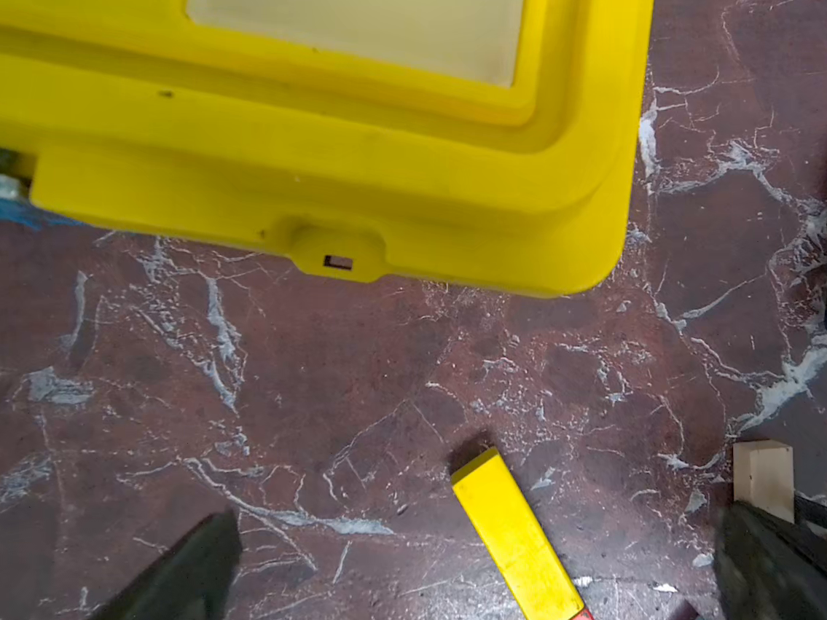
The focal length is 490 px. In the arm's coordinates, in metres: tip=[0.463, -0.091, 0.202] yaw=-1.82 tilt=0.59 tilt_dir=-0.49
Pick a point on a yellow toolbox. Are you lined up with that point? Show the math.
Yellow toolbox: at (229, 46)
Going straight down, the gripper lands at: (424, 385)
Error right in the image: about -0.050 m
Error up in the image: about 0.090 m
Image right, in the arm's axes = (cos(yaw), sin(yaw)) = (cos(-1.82), sin(-1.82)) = (-0.247, -0.969)
Image up, in the arm's axes = (-sin(yaw), cos(yaw)) = (0.969, -0.247)
Move = error right * image right + error up * image up = -0.050 * (-0.247, -0.969) + 0.090 * (0.969, -0.247) = (0.100, 0.026) m
New position = tip + move = (0.463, -0.091) + (0.100, 0.026) = (0.563, -0.065) m
Length of the move = sqrt(0.100^2 + 0.026^2) = 0.103 m
Lined up (within 0.02 m)? 0.103 >= 0.02, so no
